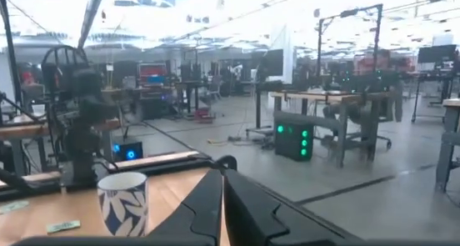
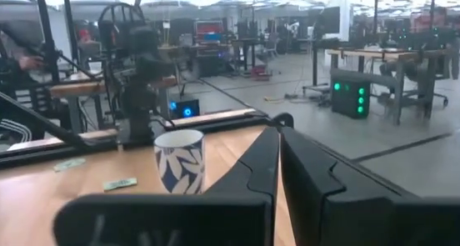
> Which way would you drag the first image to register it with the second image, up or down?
Up.
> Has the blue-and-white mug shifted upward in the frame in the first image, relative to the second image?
No.
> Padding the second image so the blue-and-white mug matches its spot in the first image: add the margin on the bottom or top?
Top.
